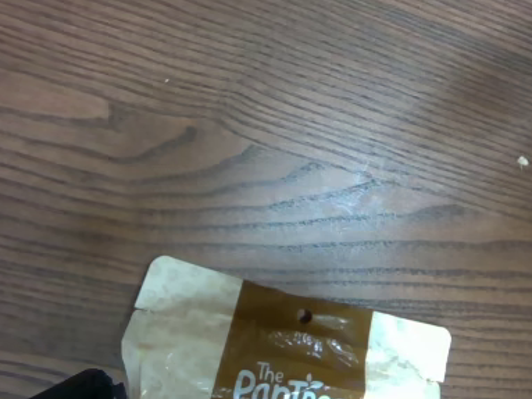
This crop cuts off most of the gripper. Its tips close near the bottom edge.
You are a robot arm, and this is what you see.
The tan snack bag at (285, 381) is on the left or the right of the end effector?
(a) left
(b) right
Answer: a
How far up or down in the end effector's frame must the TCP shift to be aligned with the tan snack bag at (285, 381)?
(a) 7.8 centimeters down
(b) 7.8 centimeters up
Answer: a
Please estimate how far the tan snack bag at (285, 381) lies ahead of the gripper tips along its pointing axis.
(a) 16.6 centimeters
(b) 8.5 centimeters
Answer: b
